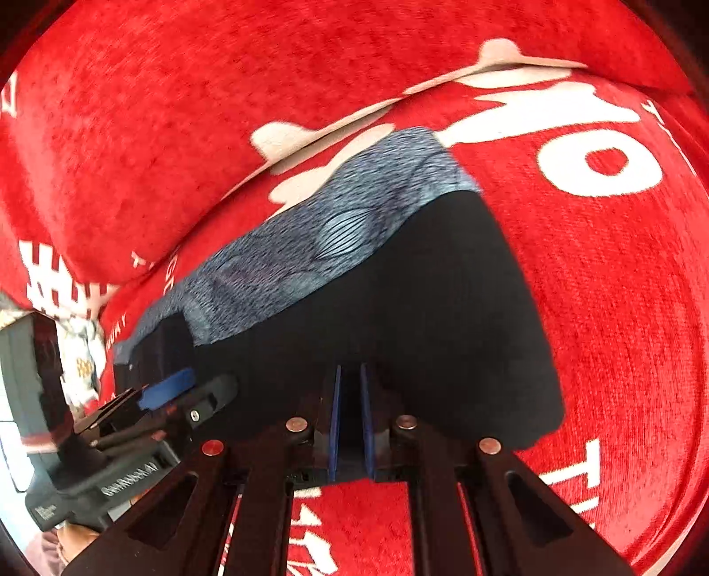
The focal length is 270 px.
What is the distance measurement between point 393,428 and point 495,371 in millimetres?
57

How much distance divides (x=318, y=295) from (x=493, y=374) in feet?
0.350

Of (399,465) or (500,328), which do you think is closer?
(399,465)

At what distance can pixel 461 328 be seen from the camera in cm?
11.8

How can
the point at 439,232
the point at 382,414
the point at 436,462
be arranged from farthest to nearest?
the point at 439,232
the point at 382,414
the point at 436,462

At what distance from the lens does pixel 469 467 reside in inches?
2.60

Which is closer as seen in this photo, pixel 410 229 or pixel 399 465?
pixel 399 465

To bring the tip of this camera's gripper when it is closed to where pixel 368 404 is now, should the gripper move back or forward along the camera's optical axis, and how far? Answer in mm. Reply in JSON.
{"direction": "back", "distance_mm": 33}

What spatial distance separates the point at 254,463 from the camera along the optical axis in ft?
0.209

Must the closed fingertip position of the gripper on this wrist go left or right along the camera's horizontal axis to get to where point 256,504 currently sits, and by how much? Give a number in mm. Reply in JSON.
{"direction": "left", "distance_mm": 24}

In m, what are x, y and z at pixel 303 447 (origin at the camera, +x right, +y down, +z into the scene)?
(-0.015, 0.048, 0.078)

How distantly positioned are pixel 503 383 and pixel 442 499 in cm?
7.0

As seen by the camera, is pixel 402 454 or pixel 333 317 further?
pixel 333 317

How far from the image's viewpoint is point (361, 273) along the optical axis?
152 millimetres

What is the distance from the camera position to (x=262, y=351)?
174mm

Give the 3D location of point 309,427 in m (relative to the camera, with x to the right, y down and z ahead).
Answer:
(-0.014, 0.043, 0.084)

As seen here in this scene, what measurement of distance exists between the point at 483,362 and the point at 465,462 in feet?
0.176

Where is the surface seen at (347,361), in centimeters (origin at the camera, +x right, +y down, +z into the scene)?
(-0.1, 3.3, 14.4)

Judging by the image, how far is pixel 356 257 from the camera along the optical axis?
154 millimetres

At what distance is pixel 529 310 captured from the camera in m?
0.104

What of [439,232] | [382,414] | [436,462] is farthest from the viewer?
[439,232]

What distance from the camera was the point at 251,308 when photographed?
0.180 meters

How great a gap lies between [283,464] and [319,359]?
0.292ft

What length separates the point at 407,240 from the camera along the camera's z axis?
0.452ft

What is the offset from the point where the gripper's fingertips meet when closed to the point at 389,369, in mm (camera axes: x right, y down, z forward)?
(19, -2, 3)

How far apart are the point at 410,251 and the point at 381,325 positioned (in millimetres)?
41

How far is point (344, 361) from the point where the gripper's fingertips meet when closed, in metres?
0.017
